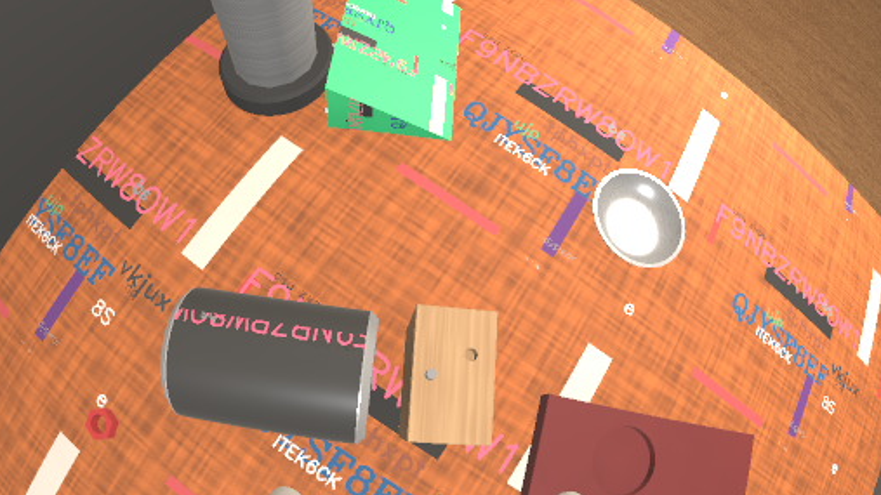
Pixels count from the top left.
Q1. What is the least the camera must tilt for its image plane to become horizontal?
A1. Approximately 21 degrees.

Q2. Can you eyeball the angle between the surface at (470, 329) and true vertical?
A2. Approximately 90 degrees.

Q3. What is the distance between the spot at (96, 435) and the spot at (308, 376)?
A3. Approximately 17 cm.

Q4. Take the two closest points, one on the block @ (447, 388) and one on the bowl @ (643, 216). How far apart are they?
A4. Approximately 11 cm.

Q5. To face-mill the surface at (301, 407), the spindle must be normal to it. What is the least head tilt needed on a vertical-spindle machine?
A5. Approximately 35 degrees.

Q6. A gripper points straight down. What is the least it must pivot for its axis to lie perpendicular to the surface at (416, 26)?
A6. Approximately 28 degrees.

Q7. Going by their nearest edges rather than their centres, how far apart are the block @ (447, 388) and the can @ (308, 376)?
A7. Approximately 2 cm.

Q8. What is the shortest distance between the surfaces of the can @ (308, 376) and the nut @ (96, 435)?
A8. Approximately 6 cm.

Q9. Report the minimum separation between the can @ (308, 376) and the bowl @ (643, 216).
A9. Approximately 17 cm.

